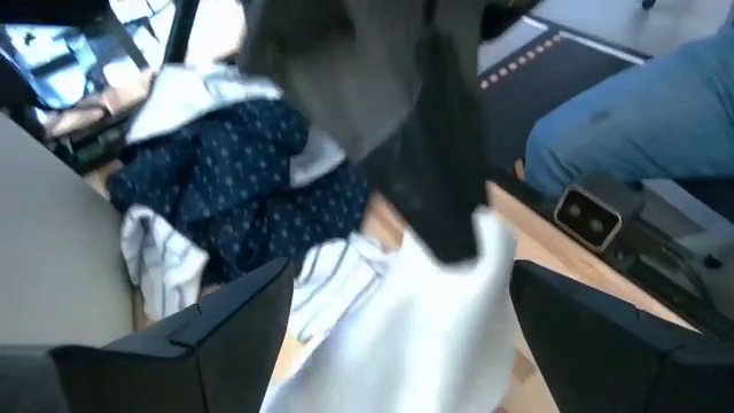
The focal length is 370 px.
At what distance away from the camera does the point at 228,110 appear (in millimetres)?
299

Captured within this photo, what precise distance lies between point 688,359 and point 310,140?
31.1 cm

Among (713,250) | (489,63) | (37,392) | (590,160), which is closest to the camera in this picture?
(37,392)

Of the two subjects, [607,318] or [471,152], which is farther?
[471,152]

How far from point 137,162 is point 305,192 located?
14.9 cm

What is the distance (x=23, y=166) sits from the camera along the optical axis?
26.2 centimetres

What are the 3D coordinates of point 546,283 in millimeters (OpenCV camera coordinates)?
(42, 17, 87)

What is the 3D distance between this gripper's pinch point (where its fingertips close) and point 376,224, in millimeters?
227

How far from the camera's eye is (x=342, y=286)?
0.946 ft

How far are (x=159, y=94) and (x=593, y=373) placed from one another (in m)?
0.409

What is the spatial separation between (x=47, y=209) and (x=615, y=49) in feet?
6.774

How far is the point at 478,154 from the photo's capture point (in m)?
0.093

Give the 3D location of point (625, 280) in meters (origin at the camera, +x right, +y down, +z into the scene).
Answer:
(0.188, 0.051, 0.271)

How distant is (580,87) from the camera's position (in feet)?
5.076

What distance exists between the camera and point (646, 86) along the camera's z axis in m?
0.672

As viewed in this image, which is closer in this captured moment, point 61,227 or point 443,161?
point 443,161

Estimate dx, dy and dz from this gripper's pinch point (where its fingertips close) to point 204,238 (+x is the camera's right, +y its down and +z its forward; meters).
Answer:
(-0.137, 0.002, 0.175)

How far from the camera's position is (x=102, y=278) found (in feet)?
0.968

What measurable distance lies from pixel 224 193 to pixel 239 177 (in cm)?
1.7

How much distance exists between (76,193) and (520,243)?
374 mm

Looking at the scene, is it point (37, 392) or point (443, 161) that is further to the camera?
point (443, 161)

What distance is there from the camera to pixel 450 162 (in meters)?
0.088

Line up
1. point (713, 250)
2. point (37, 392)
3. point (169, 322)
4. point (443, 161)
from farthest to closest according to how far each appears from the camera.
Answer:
1. point (713, 250)
2. point (443, 161)
3. point (169, 322)
4. point (37, 392)

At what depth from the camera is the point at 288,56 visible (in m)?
0.103

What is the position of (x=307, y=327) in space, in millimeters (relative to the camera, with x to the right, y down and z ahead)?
(-44, 83, 265)

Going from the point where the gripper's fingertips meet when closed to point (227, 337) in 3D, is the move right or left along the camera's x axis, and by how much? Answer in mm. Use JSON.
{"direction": "left", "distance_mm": 36}

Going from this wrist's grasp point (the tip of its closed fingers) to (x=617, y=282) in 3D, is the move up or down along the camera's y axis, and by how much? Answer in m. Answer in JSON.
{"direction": "down", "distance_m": 0.034}
